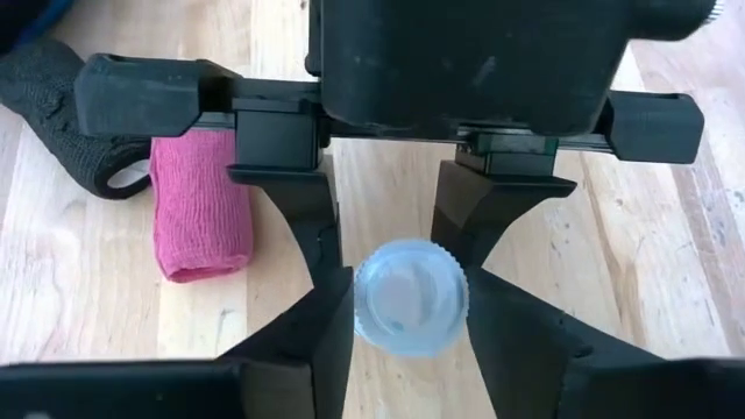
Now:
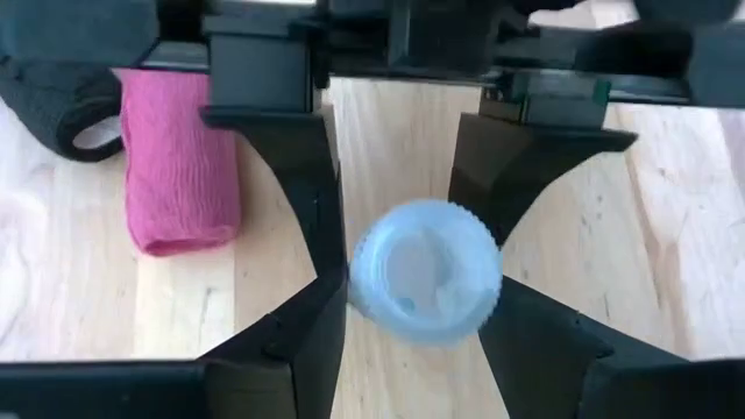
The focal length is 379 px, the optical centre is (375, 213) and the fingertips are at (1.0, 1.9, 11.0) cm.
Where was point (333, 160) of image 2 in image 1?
[333, 203]
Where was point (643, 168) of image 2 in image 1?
[603, 199]
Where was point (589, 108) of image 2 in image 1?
[541, 161]
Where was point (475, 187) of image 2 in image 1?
[451, 225]
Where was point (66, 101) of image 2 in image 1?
[104, 149]
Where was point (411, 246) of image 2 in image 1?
[397, 278]
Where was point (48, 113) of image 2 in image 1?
[88, 158]
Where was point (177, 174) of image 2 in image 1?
[200, 211]
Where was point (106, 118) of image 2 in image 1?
[136, 161]
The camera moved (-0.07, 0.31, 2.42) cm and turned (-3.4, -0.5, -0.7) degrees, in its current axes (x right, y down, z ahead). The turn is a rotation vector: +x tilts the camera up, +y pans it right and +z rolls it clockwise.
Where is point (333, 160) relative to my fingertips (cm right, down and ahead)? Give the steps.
Same point in image 1: (333, 203)
Lens distortion: small
With the camera's turn undone = (333, 203) rotated by (3.4, 0.5, 0.7) degrees = (336, 180)
Disparity in y = 180 - 160 = 20 px
Pixels from centre = 180 - 213 = -33 px
Depth = (focal length × move down - pixels from centre × move ahead) / disparity = (379 × 0.31 - (-33) × 2.42) / 20 = (117.49 - (-79.86)) / 20 = 197.35 / 20 = 9.9 cm
Right of the camera = (x - centre x) × depth / focal length = (333 - 375) × 9.9 / 379 = -1.1 cm
Down from the camera = (y - centre y) × depth / focal length = (160 - 213) × 9.9 / 379 = -1.4 cm
Offset = (right, down, depth) - fingertips = (-1.1, -1.4, 9.9) - (1.0, 1.9, 11.0) = (-2.1, -3.3, -1.1) cm
Between the fingers? no
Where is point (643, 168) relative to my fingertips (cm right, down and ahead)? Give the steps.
Same point in image 1: (603, 199)
Lens distortion: small
With the camera's turn undone = (603, 199) rotated by (3.4, 0.5, 0.7) degrees = (609, 179)
Disparity in x = 609 - 643 = -34 px
Pixels from centre = 609 - 375 = 234 px
Depth = (focal length × move right - pixels from centre × move ahead) / disparity = (379 × (-0.07) - 234 × 2.42) / (-34) = (-26.53 - 566.28) / (-34) = -592.81 / (-34) = 17.4 cm
Right of the camera ≈ 12.5 cm
Down from the camera ≈ -2.1 cm
Offset = (right, down, depth) - fingertips = (12.5, -2.1, 17.4) - (1.0, 1.9, 11.0) = (11.5, -4.0, 6.4) cm
Between the fingers? no
